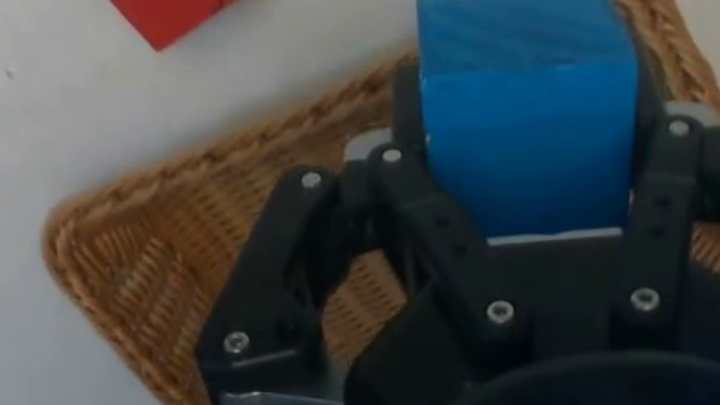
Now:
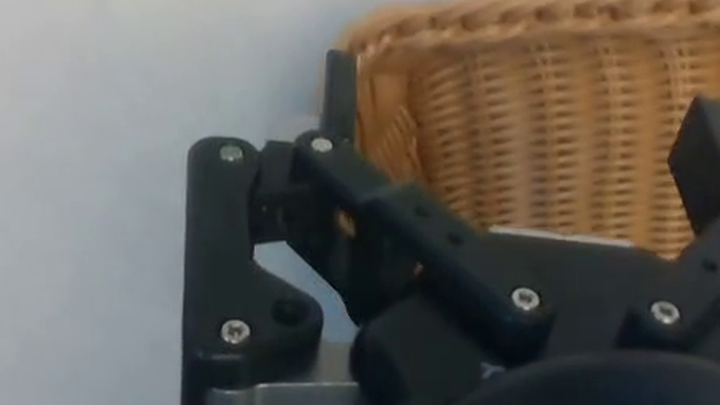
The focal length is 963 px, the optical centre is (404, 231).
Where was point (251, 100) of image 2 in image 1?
hidden
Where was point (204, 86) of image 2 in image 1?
[24, 260]
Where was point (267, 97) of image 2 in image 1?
hidden
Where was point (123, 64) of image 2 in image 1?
out of view
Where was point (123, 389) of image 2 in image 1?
out of view
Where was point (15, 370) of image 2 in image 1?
out of view
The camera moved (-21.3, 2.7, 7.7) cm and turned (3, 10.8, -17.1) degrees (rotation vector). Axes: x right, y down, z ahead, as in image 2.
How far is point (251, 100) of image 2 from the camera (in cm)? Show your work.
Same point in image 1: hidden, so can't triangulate
Depth by eye ≈ 39.7 cm
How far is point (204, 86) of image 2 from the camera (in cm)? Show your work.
Same point in image 1: (24, 260)
Lens distortion: small
Without the rotation = (24, 260) rotated by (-3, -10.8, 17.1) degrees = (-201, 162)
Parallax in x = -201 - 204 = -405 px
Pixels from centre = -201 - 404 = -605 px
Depth = (focal length × move right - pixels from centre × move ahead) / parallax = (963 × (-21.3) - (-605) × 7.7) / (-405) = (-20511.9 - (-4658.5)) / (-405) = -15853.4 / (-405) = 39.1 cm
